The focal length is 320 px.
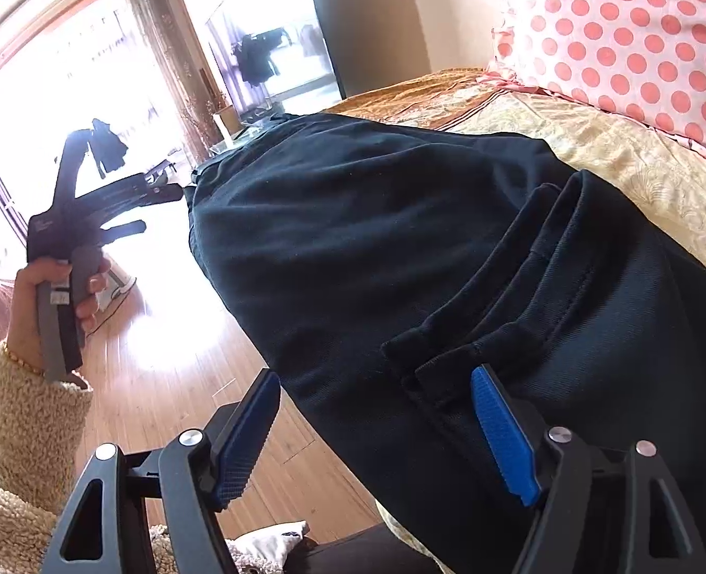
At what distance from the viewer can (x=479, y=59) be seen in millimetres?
540

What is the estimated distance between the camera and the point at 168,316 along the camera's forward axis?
1628 millimetres

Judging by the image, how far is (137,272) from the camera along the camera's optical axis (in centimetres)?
212.3

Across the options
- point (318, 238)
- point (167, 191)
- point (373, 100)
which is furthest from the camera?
point (373, 100)

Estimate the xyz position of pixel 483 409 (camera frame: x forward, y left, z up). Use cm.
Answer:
(9.5, -4.3, -4.1)

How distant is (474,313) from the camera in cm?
14.5

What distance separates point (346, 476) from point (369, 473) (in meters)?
0.864

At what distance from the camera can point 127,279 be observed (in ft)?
6.674

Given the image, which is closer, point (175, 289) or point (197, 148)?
point (175, 289)

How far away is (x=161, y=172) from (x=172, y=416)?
138.53 inches

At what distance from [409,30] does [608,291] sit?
2.746 feet

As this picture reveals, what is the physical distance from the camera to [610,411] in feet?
0.295

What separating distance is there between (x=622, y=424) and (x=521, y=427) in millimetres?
66

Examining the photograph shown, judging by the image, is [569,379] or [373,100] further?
[373,100]

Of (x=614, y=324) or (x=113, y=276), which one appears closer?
(x=614, y=324)

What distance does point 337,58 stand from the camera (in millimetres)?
894

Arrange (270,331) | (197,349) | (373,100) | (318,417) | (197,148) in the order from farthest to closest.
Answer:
(197,148) > (197,349) > (373,100) > (270,331) > (318,417)

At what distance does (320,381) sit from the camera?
0.148 metres

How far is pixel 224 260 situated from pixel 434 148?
0.177 m

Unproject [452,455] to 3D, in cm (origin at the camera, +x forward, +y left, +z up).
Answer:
(10.7, -3.7, -6.5)

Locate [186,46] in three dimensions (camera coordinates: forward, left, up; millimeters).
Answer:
(2210, 1707, 2363)

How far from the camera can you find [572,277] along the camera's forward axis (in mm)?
112

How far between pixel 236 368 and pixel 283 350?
120.8 centimetres
